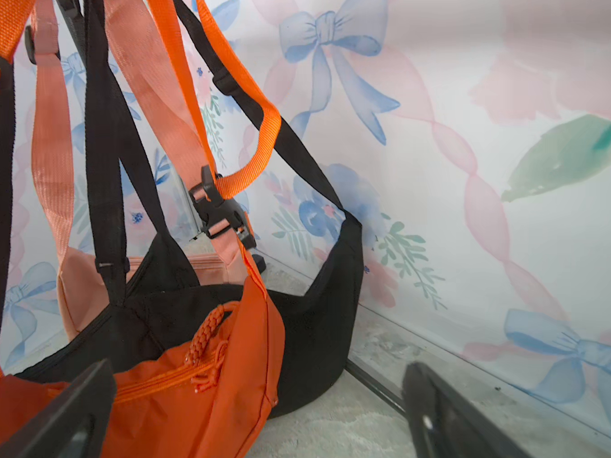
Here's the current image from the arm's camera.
Operator question: is the orange bag at (x=178, y=395) on the right of the gripper? Answer: no
I need the approach-axis distance from the fingertips to the orange bag at (x=178, y=395). Report lengths in cm. Answer: ~11.7 cm
Figure out if the end effector must move up or down in its own image frame to point at the orange bag at (x=178, y=395). Answer: down
